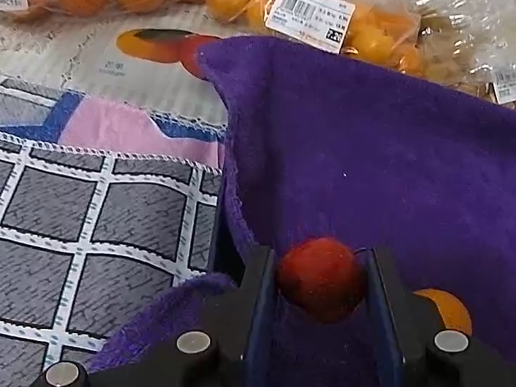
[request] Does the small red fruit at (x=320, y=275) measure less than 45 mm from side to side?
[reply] Yes
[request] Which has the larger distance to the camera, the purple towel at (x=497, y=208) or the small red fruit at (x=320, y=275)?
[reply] The purple towel
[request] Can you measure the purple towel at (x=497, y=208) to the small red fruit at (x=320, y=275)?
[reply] 17 cm
